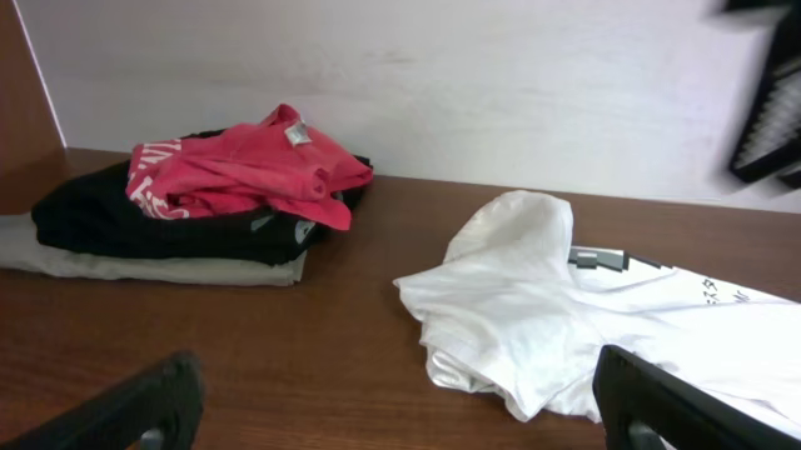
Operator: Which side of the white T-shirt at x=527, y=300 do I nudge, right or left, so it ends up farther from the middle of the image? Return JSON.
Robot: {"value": "left"}
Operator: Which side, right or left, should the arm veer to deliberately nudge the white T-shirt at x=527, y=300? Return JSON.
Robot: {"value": "right"}
